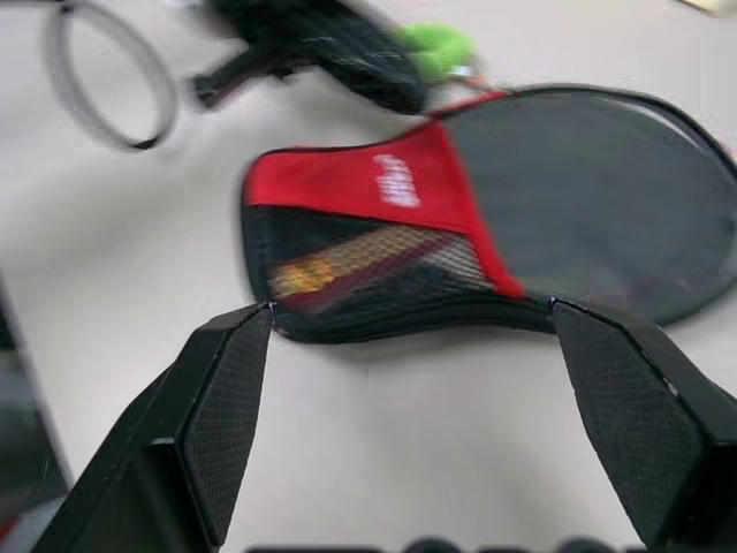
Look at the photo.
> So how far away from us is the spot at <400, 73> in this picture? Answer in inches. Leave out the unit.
8.7
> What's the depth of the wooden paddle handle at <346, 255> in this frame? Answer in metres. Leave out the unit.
0.235
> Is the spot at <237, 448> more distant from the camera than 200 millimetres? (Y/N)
N.
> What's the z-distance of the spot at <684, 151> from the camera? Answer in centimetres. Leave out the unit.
27.8
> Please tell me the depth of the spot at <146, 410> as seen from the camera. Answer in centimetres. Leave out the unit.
6.3
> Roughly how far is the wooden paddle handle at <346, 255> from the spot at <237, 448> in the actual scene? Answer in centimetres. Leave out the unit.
16.3
